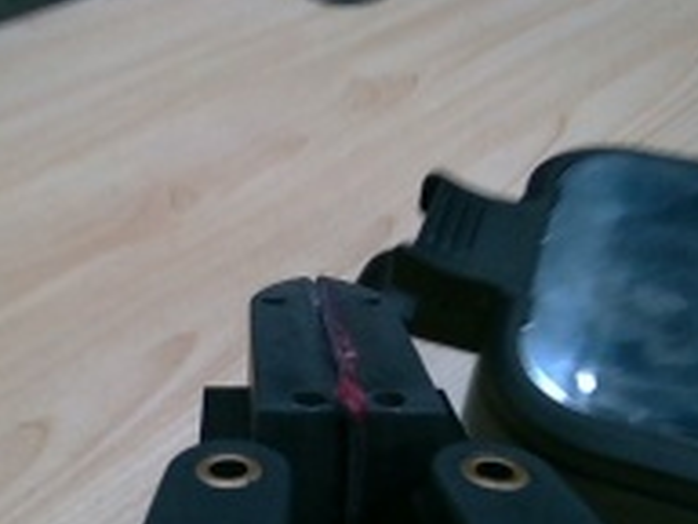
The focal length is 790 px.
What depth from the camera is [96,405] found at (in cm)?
21.1

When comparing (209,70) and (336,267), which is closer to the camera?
(336,267)

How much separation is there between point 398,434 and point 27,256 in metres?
0.211

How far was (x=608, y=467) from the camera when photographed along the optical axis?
0.321 feet

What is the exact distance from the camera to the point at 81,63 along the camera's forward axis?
35.3 cm

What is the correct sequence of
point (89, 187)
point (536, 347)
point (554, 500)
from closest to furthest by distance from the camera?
point (554, 500) → point (536, 347) → point (89, 187)

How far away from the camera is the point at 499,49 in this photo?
0.373 m

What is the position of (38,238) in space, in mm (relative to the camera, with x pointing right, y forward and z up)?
(-108, 262, 8)

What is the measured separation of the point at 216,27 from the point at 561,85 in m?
0.161

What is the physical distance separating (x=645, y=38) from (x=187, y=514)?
373 mm

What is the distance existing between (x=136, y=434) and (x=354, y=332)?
0.132m

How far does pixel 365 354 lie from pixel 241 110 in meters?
0.255

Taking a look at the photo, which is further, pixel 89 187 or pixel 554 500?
pixel 89 187

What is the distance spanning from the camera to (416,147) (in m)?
0.312

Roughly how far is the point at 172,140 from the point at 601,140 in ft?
0.541

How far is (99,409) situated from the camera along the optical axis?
210 millimetres

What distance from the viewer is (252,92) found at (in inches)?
13.29

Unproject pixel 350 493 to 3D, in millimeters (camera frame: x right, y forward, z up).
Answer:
(0, 77, -23)

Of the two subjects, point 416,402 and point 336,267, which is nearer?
point 416,402

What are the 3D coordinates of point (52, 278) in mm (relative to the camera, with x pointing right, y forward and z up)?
(-97, 247, -5)

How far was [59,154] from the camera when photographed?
299mm

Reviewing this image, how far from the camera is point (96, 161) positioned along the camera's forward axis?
296 millimetres

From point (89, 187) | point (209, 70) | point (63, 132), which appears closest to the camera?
point (89, 187)
